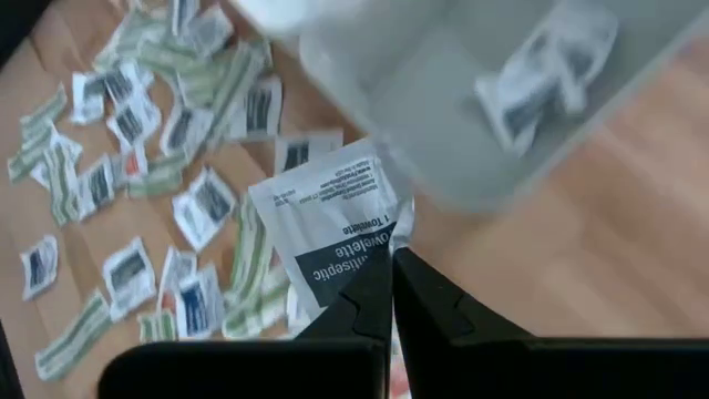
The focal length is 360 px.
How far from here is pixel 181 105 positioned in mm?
322

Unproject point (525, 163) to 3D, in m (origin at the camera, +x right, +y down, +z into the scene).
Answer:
(0.095, -0.020, 0.206)

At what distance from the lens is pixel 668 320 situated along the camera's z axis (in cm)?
17.5

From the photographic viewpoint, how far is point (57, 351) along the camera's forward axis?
32.1cm

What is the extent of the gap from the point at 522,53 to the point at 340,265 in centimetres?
17.7

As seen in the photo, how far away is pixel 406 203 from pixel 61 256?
382 millimetres

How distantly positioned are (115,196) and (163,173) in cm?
6.2

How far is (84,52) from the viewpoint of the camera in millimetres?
393

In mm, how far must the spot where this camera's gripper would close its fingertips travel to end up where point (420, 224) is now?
121

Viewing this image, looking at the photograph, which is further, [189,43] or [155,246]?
[189,43]

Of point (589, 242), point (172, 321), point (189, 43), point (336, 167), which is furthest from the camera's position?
point (189, 43)

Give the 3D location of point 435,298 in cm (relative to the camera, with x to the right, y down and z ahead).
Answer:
(1.5, 2.0, 7.2)

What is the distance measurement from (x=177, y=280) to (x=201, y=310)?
3.4 centimetres

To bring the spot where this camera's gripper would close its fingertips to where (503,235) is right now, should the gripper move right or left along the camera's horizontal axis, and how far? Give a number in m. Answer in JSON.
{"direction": "right", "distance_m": 0.073}

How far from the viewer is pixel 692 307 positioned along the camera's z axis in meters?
0.173

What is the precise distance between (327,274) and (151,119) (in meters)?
0.294

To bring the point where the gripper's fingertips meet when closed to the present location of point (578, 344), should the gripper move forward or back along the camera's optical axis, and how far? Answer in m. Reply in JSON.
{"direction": "back", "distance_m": 0.074}

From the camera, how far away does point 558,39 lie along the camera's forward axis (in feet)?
0.690

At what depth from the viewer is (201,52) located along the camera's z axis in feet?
1.049

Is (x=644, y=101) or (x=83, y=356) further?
(x=83, y=356)

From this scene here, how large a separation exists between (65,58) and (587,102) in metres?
0.519

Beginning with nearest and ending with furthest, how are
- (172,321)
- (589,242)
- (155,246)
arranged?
(589,242) < (172,321) < (155,246)

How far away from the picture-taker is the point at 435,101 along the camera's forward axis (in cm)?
23.4

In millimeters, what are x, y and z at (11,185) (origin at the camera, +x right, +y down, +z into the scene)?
(-391, -14, 397)

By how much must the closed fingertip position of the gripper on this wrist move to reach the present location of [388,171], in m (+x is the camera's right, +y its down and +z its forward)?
(-0.001, -0.028, 0.015)

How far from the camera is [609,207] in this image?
0.193 metres

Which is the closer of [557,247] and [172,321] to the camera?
[557,247]
